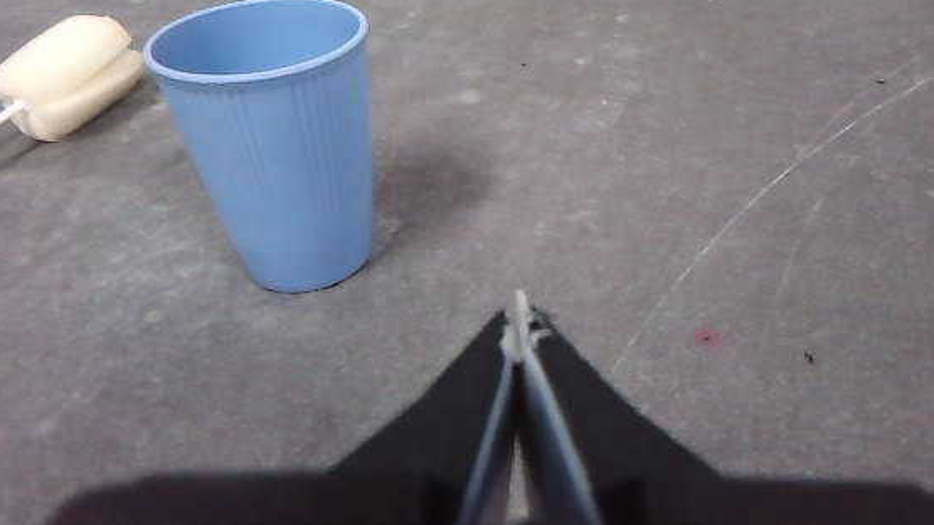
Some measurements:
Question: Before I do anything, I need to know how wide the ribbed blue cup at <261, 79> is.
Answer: ~6.5 centimetres

